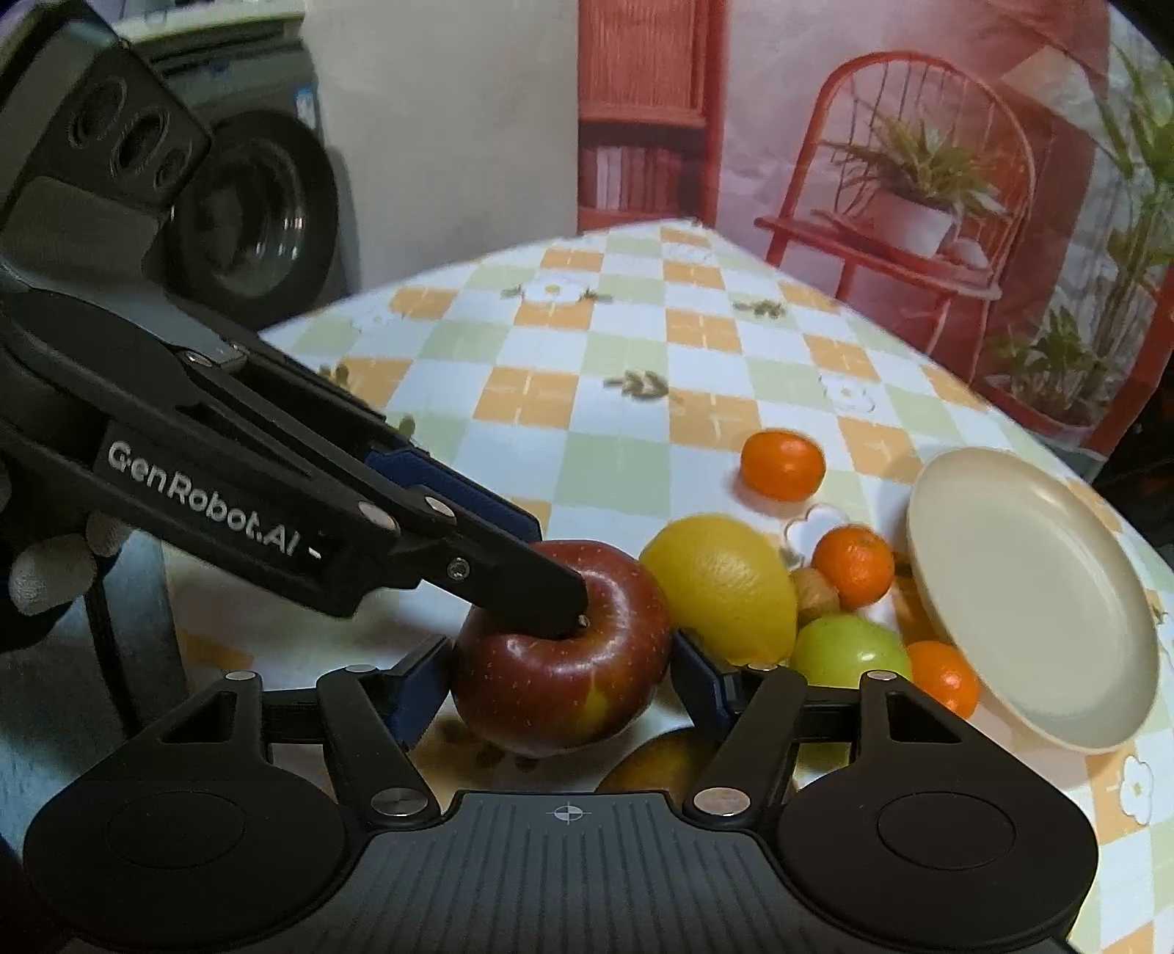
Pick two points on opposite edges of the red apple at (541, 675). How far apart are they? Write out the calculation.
Real span ≈ 5.9 cm
Opposite edges: (482, 737), (645, 569)
Apparent span = √((645 − 482)² + (737 − 569)²) = 234 px
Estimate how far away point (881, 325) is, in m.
0.777
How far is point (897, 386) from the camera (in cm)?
34.9
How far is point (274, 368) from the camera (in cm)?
14.1
